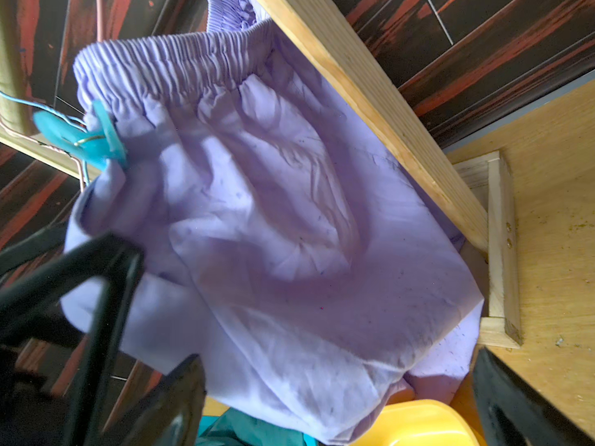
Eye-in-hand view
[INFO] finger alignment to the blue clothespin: 12.6 centimetres to the left and 5.0 centimetres up
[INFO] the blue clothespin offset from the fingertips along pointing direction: 8.1 centimetres
